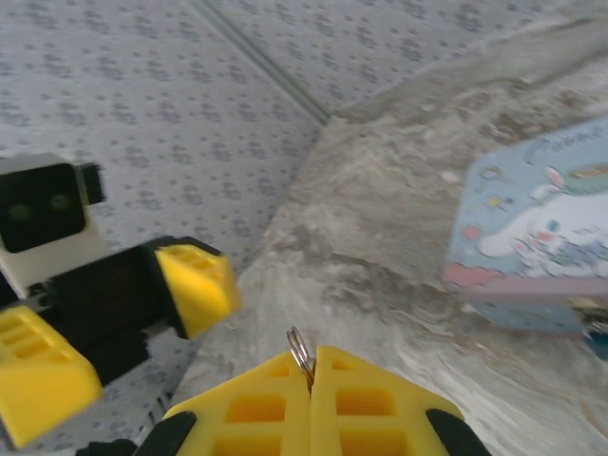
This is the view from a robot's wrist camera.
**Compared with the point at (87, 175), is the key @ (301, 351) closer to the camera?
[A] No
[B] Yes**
[B]

